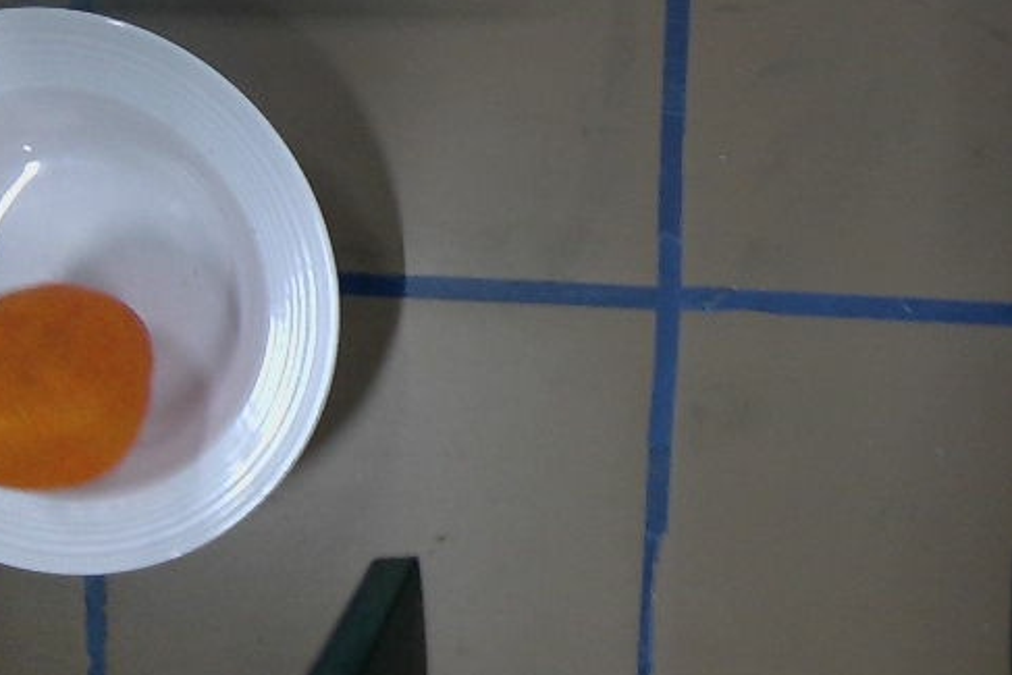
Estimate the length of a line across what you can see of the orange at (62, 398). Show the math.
True span ≈ 7.9 cm
Edges: (62, 285), (62, 487)
Span in the image = 487 - 285 = 202 px
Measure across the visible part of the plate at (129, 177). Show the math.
True span ≈ 21.6 cm
Edges: (154, 36), (154, 563)
Span in the image = 563 - 36 = 527 px
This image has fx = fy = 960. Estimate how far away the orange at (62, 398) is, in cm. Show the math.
Distance = focal length · true span / span in the image = 960 · 7.9 / 202 = 37.5 cm
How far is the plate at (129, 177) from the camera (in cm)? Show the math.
Distance = focal length · true span / span in the image = 960 · 21.6 / 527 = 39.3 cm
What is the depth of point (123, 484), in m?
0.401
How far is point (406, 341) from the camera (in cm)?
40.8
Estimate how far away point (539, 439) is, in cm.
41.3
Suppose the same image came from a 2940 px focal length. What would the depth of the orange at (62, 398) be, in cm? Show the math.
Distance = focal length · true span / span in the image = 2940 · 7.9 / 202 = 115.0 cm
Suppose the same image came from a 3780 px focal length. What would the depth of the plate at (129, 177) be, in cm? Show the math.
Distance = focal length · true span / span in the image = 3780 · 21.6 / 527 = 154.9 cm
